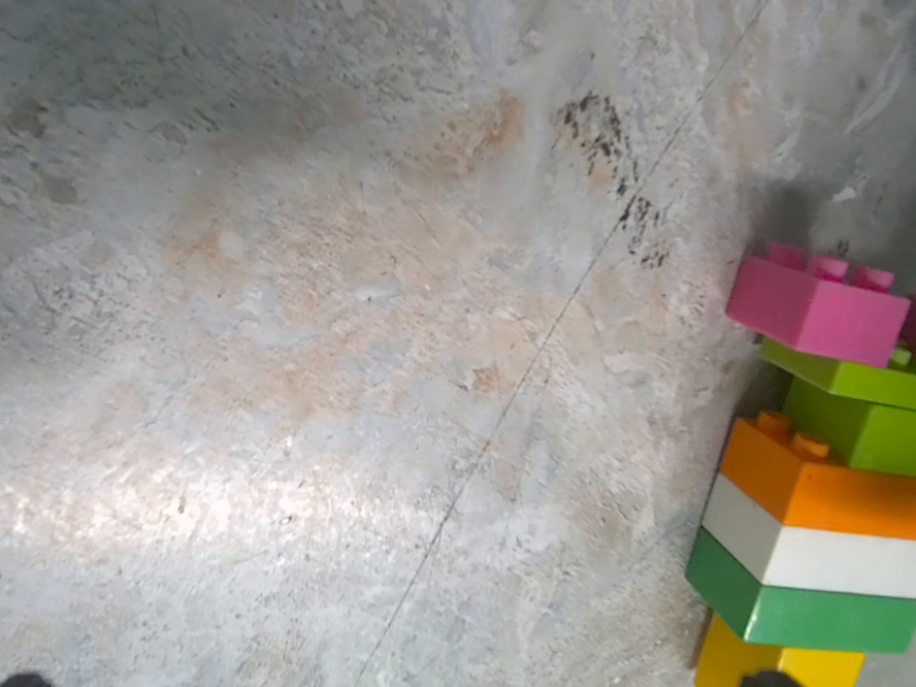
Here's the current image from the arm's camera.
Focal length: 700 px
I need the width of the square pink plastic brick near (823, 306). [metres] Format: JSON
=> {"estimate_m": 0.027}
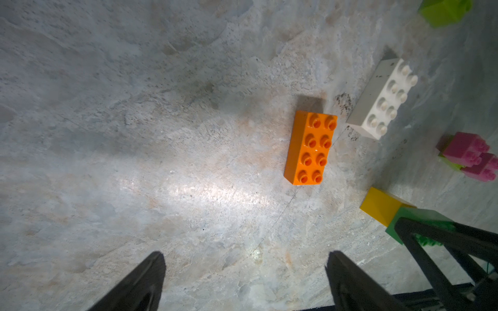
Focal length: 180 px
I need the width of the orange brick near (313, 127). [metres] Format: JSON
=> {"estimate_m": 0.036}
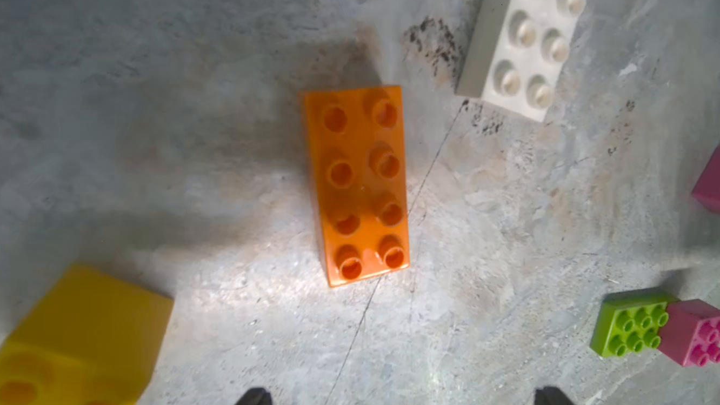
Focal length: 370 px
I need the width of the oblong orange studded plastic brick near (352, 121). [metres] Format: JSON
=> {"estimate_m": 0.032}
